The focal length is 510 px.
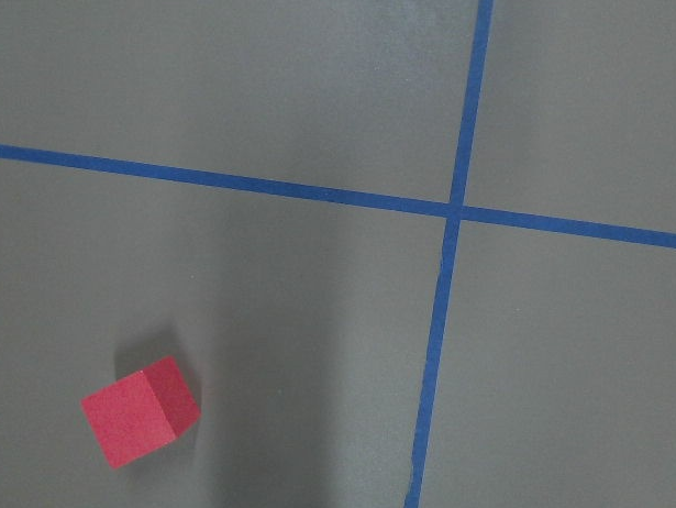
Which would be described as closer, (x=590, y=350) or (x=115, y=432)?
(x=115, y=432)

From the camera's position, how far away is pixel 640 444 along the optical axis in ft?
1.171

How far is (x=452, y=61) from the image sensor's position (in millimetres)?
362

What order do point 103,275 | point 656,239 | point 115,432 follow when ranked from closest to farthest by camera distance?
point 115,432 < point 656,239 < point 103,275

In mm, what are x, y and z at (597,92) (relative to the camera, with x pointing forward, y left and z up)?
(355, -182, 113)

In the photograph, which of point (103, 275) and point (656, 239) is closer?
point (656, 239)

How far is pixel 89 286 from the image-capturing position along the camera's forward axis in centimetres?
38.2

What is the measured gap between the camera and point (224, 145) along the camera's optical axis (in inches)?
14.72

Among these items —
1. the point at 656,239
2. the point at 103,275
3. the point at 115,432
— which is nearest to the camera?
the point at 115,432

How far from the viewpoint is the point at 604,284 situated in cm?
35.7

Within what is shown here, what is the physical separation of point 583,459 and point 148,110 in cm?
40.4

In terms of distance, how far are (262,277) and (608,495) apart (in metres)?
0.292

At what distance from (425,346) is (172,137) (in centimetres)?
24.2

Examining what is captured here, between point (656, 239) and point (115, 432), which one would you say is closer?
point (115, 432)

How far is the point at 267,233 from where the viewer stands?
0.373m

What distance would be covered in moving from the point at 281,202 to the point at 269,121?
6.0 centimetres

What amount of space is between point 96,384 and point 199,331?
90 mm

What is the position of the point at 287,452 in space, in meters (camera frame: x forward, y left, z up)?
(0.374, 0.037, -0.146)

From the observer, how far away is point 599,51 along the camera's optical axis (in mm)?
355

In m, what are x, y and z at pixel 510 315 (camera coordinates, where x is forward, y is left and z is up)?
(0.362, -0.123, -0.044)

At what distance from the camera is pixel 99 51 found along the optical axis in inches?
14.95

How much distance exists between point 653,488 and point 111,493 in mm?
396

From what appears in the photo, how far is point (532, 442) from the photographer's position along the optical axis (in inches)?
14.25
